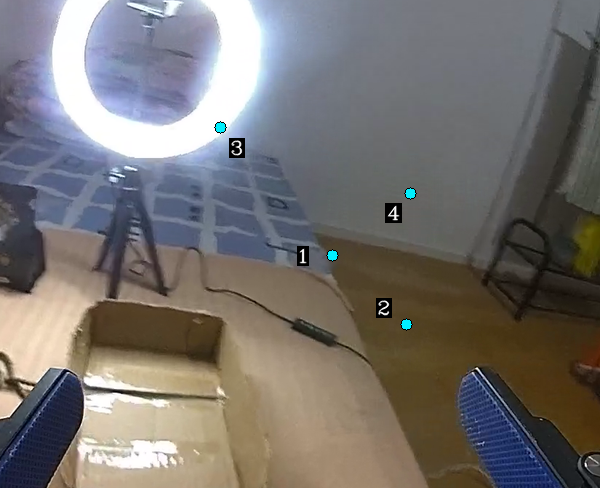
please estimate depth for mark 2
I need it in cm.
Around 152 cm.
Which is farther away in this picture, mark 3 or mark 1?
Mark 1.
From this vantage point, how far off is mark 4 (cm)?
Around 202 cm.
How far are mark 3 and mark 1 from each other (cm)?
Around 141 cm.
